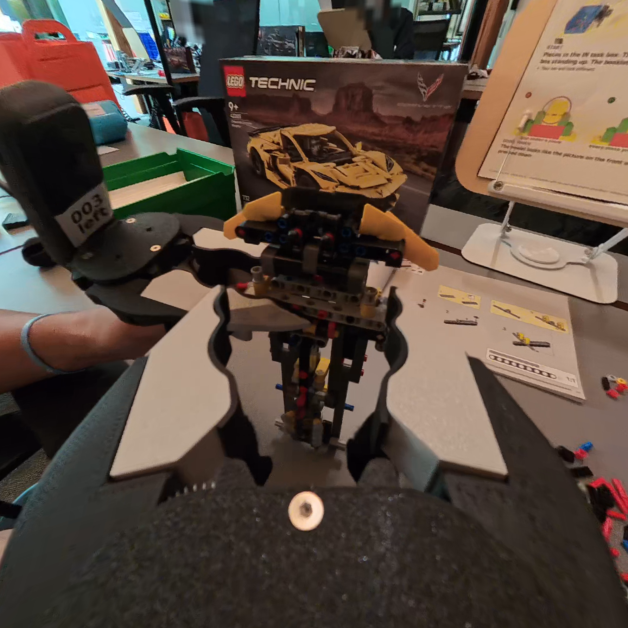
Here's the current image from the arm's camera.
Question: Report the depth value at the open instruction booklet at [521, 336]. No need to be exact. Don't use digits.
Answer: Thirty-eight centimetres.

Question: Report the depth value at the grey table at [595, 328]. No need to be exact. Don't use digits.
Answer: Thirty-nine centimetres.

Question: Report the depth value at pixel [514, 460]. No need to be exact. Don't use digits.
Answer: Six centimetres.

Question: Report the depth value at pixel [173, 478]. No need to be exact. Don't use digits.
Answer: Six centimetres.

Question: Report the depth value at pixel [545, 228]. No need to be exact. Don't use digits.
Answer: One hundred eighty-two centimetres.

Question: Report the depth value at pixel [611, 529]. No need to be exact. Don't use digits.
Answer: Twenty-three centimetres.

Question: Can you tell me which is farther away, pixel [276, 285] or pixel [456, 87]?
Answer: Pixel [456, 87].

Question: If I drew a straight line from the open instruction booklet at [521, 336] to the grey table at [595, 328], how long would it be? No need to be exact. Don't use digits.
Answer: Eleven centimetres.

